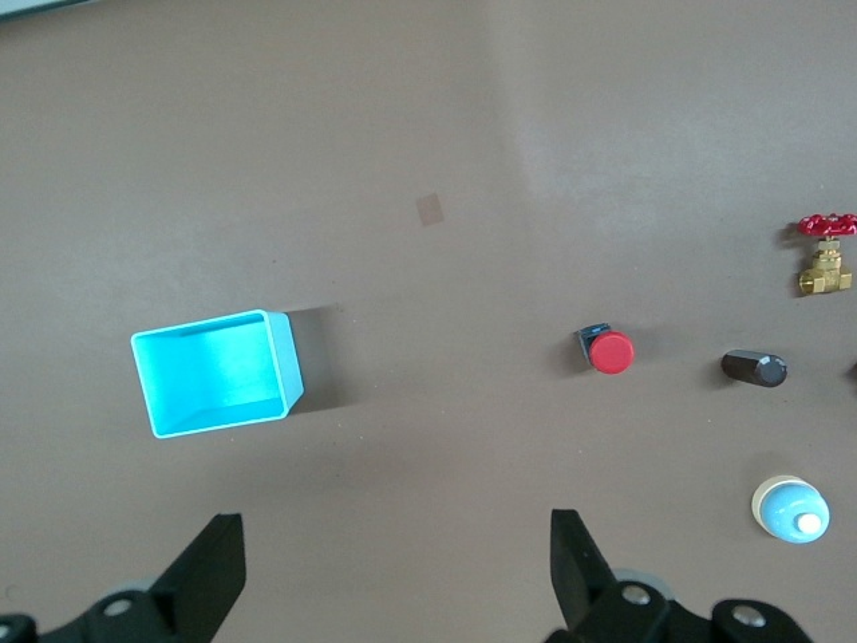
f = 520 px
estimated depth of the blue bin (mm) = 576
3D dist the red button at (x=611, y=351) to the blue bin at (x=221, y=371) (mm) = 411
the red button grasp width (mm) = 39
